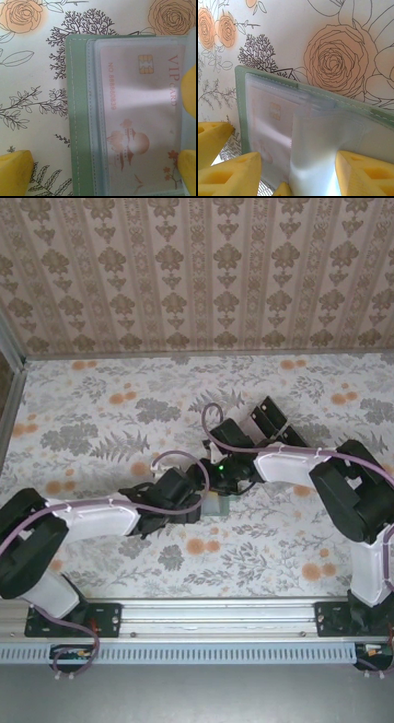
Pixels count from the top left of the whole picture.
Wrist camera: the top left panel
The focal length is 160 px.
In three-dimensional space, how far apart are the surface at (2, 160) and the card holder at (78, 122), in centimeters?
Best guess: 4.0 cm.
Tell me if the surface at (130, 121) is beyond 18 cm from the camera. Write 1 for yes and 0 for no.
0
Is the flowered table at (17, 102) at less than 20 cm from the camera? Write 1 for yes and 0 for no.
1
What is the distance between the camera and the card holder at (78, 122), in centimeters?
Maybe 9.3 cm.
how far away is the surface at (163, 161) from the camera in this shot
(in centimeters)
Somewhere near 8.9 cm.
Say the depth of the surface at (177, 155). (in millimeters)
That's 89 mm.
